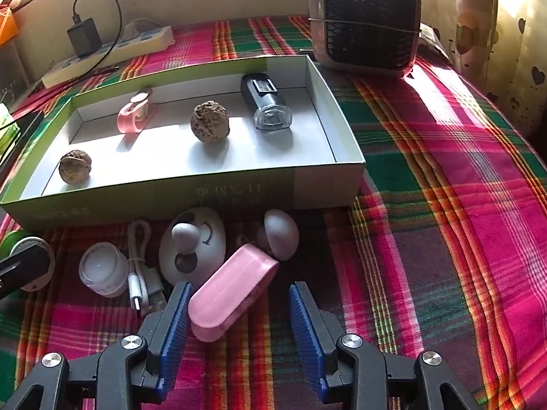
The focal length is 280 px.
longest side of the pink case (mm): 47
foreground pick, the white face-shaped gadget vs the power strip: white face-shaped gadget
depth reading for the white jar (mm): 130
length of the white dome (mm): 25
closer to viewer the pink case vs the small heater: pink case
